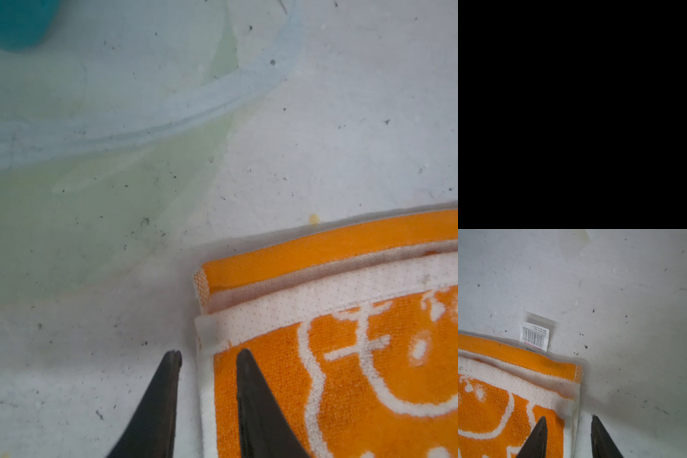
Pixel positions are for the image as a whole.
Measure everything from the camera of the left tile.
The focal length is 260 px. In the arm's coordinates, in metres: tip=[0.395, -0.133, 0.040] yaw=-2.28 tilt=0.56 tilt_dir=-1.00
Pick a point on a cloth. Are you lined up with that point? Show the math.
Cloth: at (406, 377)
Spot straight below the gripper: (197, 344)
Error right in the picture ≈ 0.108 m
Error up in the picture ≈ -0.022 m
Picture right, in the arm's axes = (cos(yaw), sin(yaw)) = (cos(-2.28), sin(-2.28)) = (-0.651, -0.759)
Picture up, in the arm's axes = (-sin(yaw), cos(yaw)) = (0.759, -0.651)
Move = error right * picture right + error up * picture up = 0.108 * (-0.651, -0.759) + (-0.022) * (0.759, -0.651) = (-0.087, -0.068) m
New position = tip + move = (0.395, -0.133) + (-0.087, -0.068) = (0.308, -0.201) m
Length of the move = sqrt((-0.087)^2 + (-0.068)^2) = 0.110 m
Lined up (within 0.02 m)? 0.110 >= 0.02, so no
